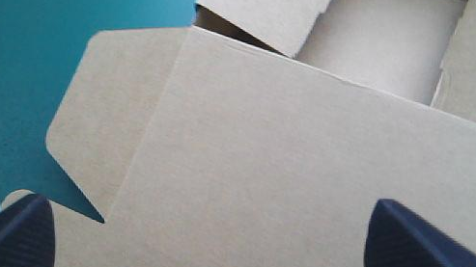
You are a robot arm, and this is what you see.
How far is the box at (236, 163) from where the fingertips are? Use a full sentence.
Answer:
The Euclidean distance from the gripper fingertips to the box at (236, 163) is 26.0 cm.
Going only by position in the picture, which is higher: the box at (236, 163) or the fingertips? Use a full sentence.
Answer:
In the picture, the box at (236, 163) appears higher than the fingertips.
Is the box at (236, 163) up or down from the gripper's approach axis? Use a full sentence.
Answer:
In the tool frame, pointing straight at the box at (236, 163) requires the gripper to move down.
